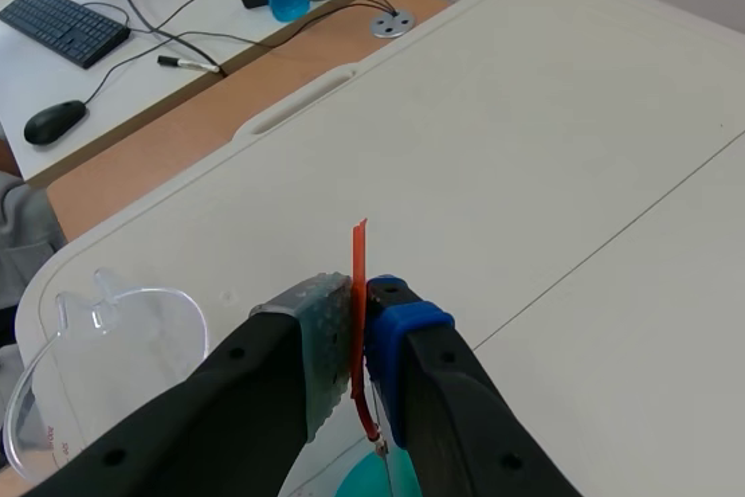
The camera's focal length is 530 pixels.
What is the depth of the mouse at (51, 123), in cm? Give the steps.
Physical size ≈ 10.3 cm
Edges: (26, 140), (82, 103)
Size in pixels = sqrt((82 - 26)^2 + (140 - 103)^2) = 67 px
Distance from the camera = focal length * physical size / size in pixels = 530 * 10.3 / 67 = 81.5 cm
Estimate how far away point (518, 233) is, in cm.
33.0
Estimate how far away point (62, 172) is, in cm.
81.3
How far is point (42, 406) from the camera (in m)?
0.321
